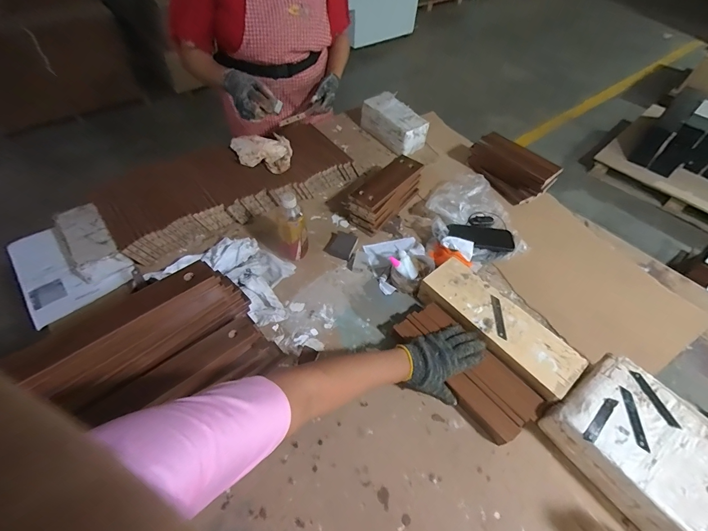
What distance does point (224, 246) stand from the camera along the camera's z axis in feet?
2.64

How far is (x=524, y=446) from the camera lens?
0.61 meters

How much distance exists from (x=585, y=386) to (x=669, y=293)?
429mm

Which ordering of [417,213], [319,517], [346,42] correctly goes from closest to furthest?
[319,517] → [417,213] → [346,42]

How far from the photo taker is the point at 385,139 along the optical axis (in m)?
1.14

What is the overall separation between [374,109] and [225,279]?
814 mm

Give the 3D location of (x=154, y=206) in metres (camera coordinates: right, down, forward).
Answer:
(-0.716, -0.212, 1.214)

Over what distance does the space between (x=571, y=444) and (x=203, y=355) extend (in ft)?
2.12

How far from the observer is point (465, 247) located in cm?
81.9

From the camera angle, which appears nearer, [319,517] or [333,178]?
[319,517]

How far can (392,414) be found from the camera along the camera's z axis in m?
0.65

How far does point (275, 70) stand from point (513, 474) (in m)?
1.15

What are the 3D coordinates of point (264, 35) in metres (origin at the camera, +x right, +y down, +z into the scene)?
(-0.249, -0.640, 0.943)

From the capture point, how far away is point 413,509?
55.9 centimetres

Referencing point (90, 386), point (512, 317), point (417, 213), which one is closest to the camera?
point (90, 386)

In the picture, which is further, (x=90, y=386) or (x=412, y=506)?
(x=412, y=506)

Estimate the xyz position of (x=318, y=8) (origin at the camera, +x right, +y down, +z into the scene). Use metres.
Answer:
(-0.101, -0.735, 0.968)

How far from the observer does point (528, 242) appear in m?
0.90

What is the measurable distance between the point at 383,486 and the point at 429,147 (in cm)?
97.2

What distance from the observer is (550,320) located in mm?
785

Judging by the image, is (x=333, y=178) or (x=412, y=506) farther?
(x=333, y=178)

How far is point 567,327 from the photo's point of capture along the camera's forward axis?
77.4 cm

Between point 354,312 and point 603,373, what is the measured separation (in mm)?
489
